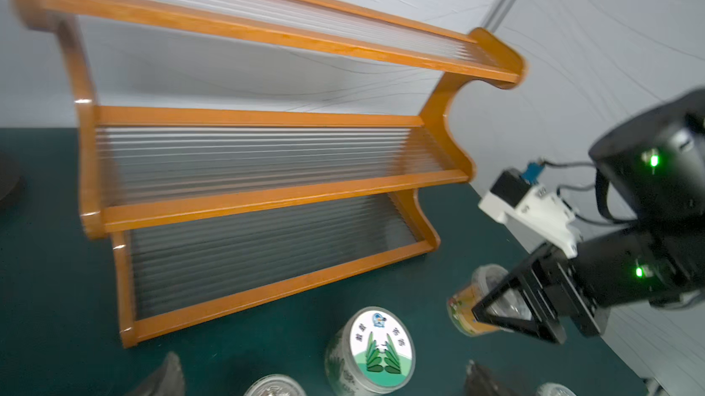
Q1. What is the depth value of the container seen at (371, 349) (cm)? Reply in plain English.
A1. From the lens, the container seen at (371, 349) is about 30.8 cm away.

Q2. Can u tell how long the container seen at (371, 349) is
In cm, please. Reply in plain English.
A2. A ruler laid along the container seen at (371, 349) would read about 11.1 cm.

